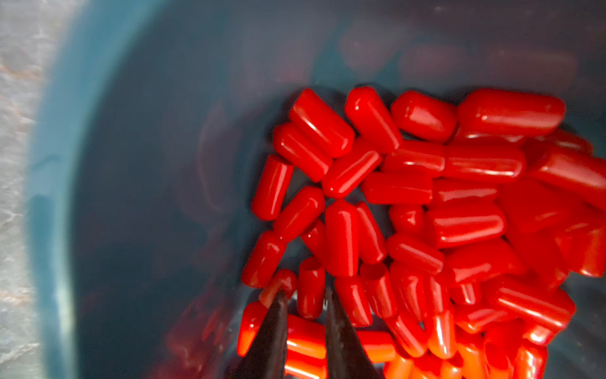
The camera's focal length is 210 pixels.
> Kindly provide the distance between the point at (381, 114) and the point at (424, 111). I need it in cm.
About 1.4 cm
> how far apart the point at (321, 326) and the point at (548, 106)
I need it in cm.
About 10.3 cm
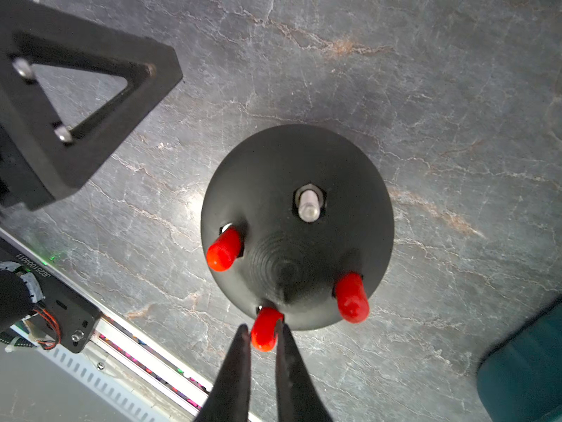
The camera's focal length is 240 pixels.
> Kindly provide the distance between the point at (369, 157) and the point at (415, 335). I need it in cm.
About 16.8 cm
> how far apart the point at (106, 51) and the point at (239, 27)
I need it in cm.
About 12.4 cm
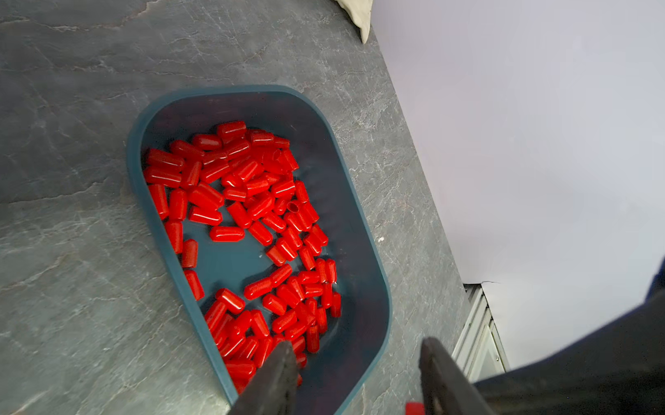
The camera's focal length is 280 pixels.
> Kindly provide the distance between the point at (205, 284) and the point at (173, 204). I need it in cm.
About 6.3 cm
> how far apart the point at (125, 55) and the point at (428, 364)
I need it in cm.
About 28.2 cm
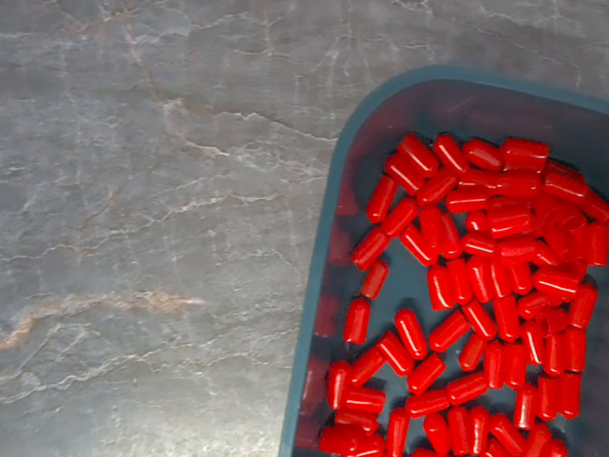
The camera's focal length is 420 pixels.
> Kindly provide the distance between the point at (482, 35) and the point at (492, 279). I need it in cm.
About 13.1 cm
> how far apart the point at (319, 22) and the point at (197, 55)
I need it in cm.
About 6.9 cm
